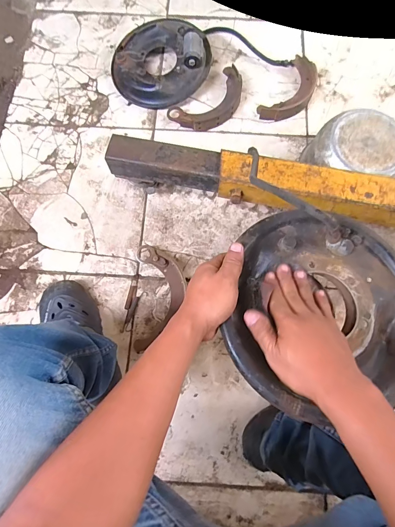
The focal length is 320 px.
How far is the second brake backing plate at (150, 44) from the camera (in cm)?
86.3
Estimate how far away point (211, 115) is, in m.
0.833
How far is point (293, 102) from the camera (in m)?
0.836
